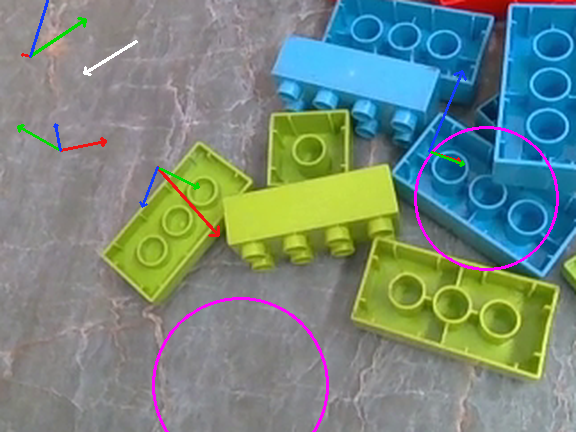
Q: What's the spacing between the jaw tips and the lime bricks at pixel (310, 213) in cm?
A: 16.7
